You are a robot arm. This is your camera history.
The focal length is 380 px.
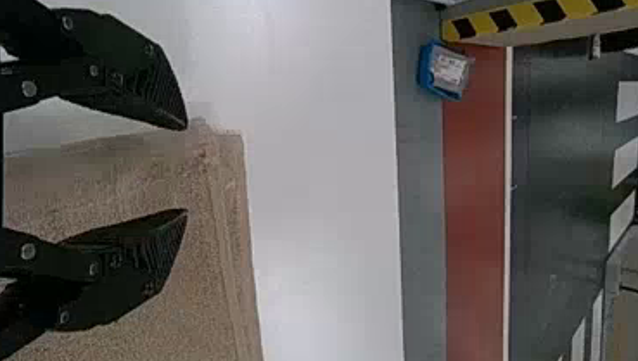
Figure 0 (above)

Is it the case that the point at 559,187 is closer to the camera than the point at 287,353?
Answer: No.
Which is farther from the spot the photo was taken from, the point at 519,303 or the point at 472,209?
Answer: The point at 519,303.
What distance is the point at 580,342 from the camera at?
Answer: 4.65 m.
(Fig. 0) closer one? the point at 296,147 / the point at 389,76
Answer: The point at 296,147.
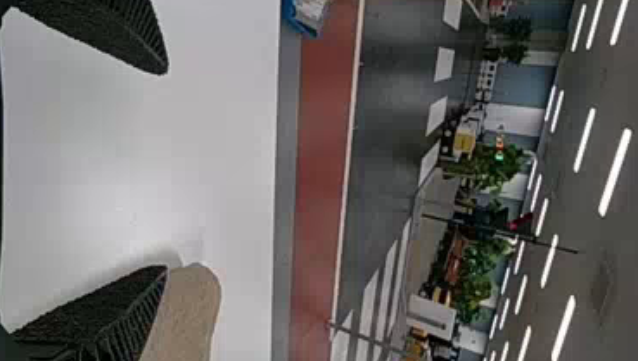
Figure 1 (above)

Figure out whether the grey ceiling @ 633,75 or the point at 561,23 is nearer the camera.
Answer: The grey ceiling @ 633,75.
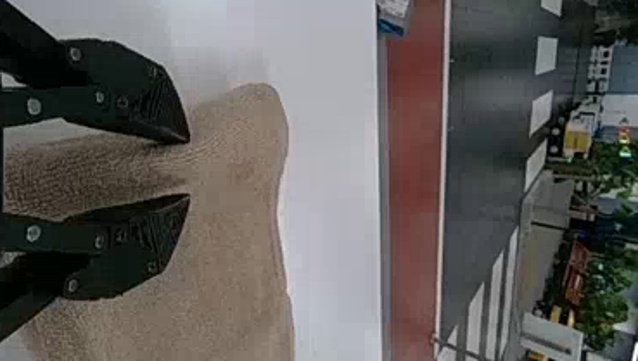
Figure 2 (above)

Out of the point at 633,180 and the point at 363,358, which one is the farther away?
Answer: The point at 633,180.
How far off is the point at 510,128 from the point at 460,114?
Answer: 2.08 m.
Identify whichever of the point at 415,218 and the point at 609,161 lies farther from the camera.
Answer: The point at 609,161.
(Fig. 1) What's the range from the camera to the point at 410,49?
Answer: 4.39 m.
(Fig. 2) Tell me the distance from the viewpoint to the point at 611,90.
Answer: 12.05 m.
